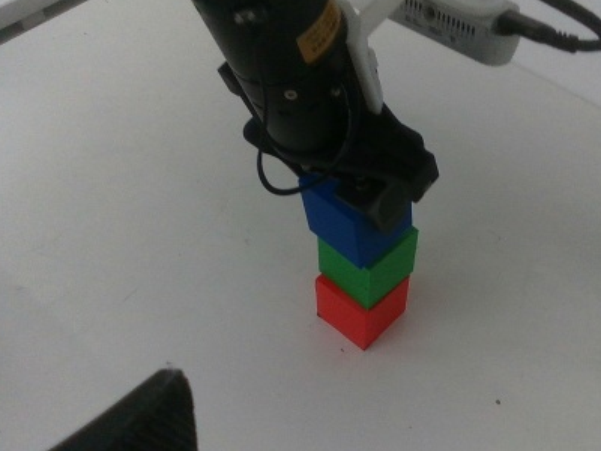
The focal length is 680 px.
Operator: What's the range from the camera to point (383,9)? Measure in cm. A rough figure will do. Tell me briefly.
Robot: 31 centimetres.
Operator: What's the range from the camera to point (154,196)? Measure in cm. A rough figure will do. Tell me briefly.
Robot: 61 centimetres.
Operator: What's the range from the camera to point (107,375)? Measure in cm. A rough figure will do. Tell me briefly.
Robot: 50 centimetres.
